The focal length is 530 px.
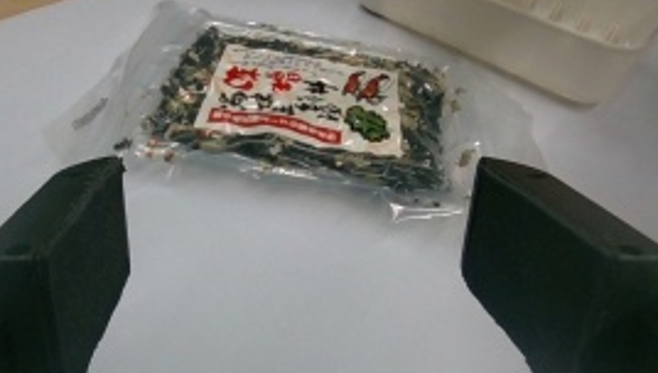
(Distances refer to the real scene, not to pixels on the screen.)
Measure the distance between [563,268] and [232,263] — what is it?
0.187 m

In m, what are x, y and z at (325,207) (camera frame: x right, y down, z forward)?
(-0.003, 0.012, 0.292)

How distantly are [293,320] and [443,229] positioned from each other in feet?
0.341

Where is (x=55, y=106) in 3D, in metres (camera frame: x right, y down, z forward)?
(-0.170, -0.050, 0.316)

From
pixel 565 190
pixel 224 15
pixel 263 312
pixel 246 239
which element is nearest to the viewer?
pixel 565 190

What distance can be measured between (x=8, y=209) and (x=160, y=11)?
0.682 ft

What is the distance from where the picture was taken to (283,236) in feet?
0.887

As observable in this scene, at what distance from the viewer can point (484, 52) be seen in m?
0.427

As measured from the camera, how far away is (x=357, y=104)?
1.119 ft

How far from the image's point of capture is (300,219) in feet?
0.923

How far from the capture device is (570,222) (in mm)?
86

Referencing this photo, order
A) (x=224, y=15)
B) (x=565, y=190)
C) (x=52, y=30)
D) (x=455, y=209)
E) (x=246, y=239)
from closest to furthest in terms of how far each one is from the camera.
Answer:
(x=565, y=190) < (x=246, y=239) < (x=455, y=209) < (x=52, y=30) < (x=224, y=15)

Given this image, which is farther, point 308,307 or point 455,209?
point 455,209

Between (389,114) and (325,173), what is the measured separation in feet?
0.242

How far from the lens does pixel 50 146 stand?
0.282 meters

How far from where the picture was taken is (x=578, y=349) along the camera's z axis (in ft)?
0.271

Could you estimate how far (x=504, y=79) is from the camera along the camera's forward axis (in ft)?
1.399

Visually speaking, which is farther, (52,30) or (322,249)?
(52,30)

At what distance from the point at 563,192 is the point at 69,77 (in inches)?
13.04

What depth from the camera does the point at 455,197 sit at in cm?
29.5

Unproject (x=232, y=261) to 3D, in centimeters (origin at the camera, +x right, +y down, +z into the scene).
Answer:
(-4.7, 3.6, 25.3)

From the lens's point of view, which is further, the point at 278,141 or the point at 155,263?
the point at 278,141

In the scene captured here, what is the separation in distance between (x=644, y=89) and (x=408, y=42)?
7.33 inches
